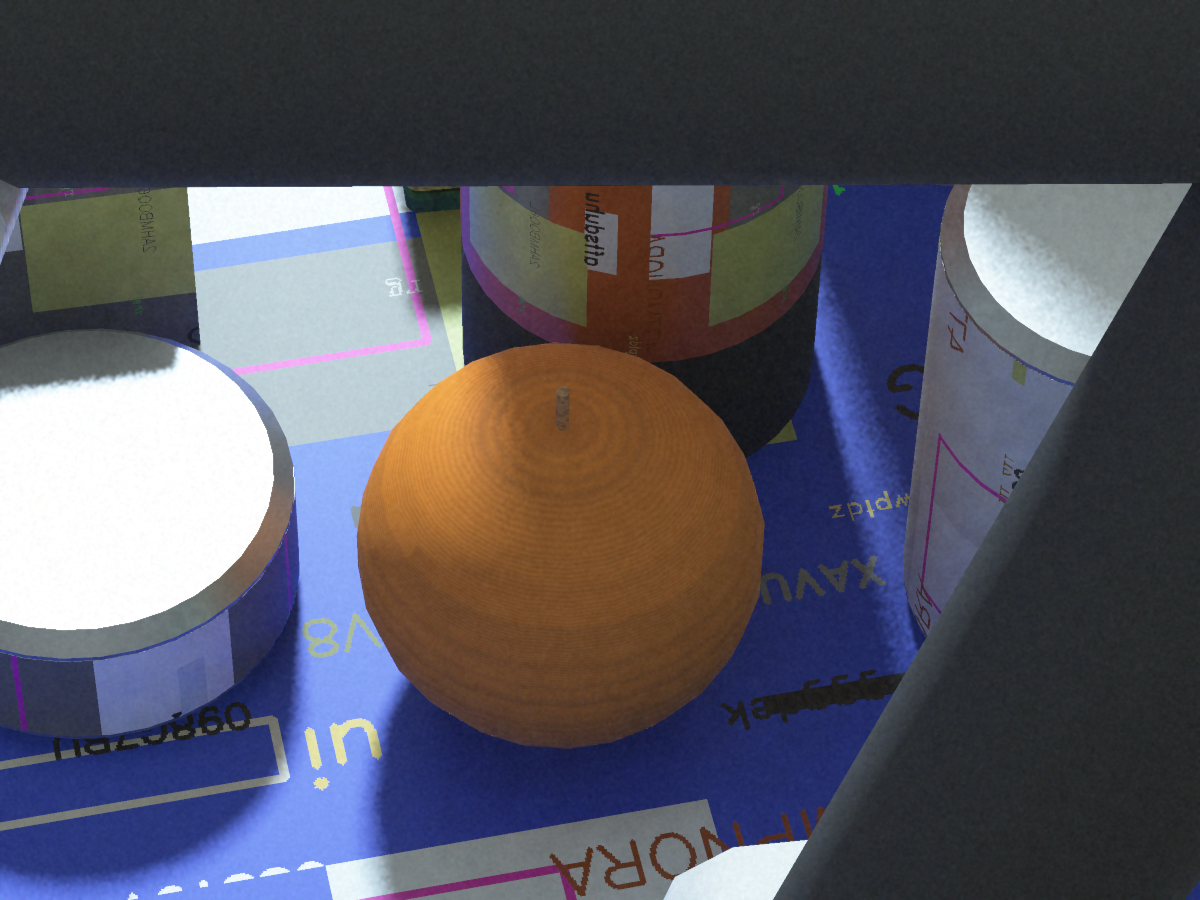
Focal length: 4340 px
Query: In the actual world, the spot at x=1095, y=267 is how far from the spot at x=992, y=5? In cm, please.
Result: About 33.9 cm.
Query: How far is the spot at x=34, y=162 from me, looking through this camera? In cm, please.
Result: About 59.5 cm.
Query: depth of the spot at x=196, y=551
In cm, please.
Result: About 85.8 cm.
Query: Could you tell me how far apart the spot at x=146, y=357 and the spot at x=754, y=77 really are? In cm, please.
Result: About 40.6 cm.
